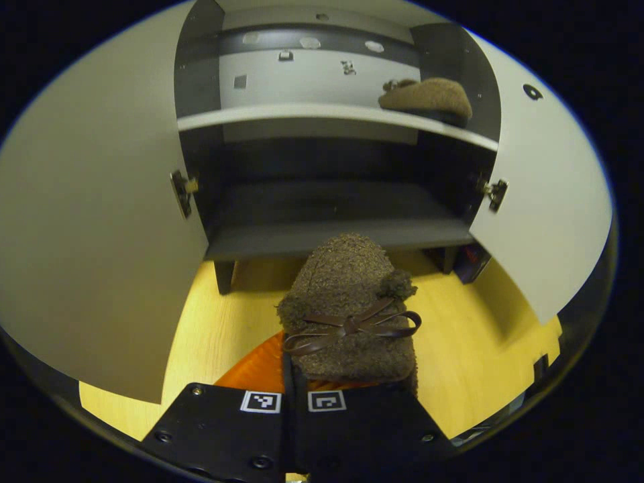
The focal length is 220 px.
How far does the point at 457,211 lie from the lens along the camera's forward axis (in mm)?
336

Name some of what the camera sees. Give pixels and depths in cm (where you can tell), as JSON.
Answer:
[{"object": "shoe cabinet", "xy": [313, 210], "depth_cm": 31.1}, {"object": "dark ribbon bow", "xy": [350, 327], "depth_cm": 11.0}, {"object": "light wooden floor", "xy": [469, 336]}]

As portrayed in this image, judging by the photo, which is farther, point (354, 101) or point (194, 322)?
point (354, 101)

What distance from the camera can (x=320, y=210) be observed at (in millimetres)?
312

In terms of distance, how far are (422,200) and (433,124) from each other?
0.585 feet

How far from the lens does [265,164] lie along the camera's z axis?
433mm

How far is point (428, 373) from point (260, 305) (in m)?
0.28

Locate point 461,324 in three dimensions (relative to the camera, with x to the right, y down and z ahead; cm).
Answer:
(23.9, 15.1, 27.6)

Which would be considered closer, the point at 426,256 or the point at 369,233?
the point at 369,233

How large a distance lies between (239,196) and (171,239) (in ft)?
0.65

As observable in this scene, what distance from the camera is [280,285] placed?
333 millimetres

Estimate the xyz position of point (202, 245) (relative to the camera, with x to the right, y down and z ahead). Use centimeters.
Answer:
(-14.2, 0.6, 22.7)

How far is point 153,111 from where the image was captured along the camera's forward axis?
107 mm

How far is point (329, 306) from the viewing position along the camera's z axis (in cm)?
12.7

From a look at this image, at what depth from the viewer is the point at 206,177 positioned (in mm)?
259

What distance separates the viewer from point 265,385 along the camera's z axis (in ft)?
0.25

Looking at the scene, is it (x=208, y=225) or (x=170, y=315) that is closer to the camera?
(x=170, y=315)

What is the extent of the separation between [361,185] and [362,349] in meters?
0.36
